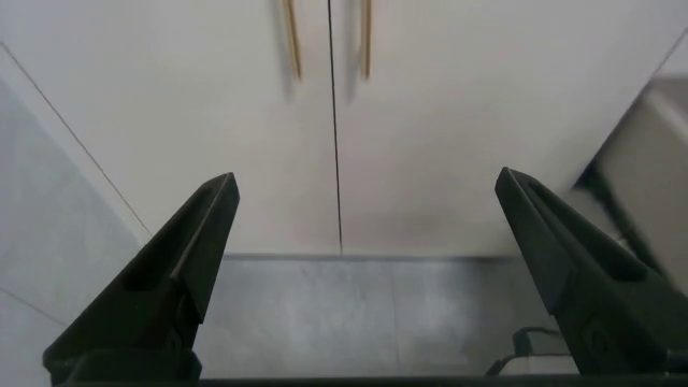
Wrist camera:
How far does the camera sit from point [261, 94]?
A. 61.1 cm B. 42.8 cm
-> B. 42.8 cm
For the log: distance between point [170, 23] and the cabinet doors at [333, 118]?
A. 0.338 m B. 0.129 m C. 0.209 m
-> C. 0.209 m
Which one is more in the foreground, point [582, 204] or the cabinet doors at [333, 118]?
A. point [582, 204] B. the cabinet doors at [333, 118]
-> B. the cabinet doors at [333, 118]
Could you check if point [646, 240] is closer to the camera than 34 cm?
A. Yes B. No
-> B. No
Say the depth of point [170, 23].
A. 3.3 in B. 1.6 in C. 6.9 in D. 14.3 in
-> D. 14.3 in
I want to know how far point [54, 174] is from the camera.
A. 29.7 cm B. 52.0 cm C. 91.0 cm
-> B. 52.0 cm
